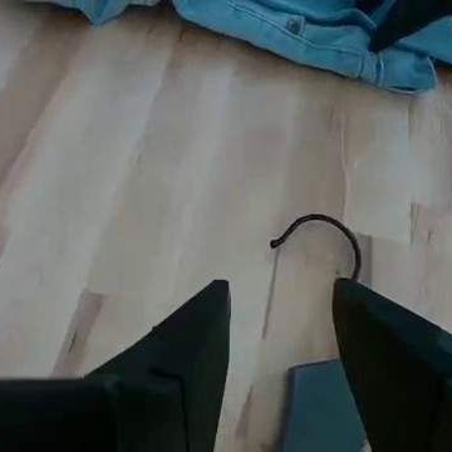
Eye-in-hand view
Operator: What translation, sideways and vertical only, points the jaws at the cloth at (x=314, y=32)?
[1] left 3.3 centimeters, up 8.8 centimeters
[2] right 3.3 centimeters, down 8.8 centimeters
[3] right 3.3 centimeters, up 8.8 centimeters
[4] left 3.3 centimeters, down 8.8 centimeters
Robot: 3
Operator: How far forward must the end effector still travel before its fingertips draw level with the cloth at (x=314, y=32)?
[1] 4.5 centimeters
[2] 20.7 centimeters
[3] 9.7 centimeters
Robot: 2
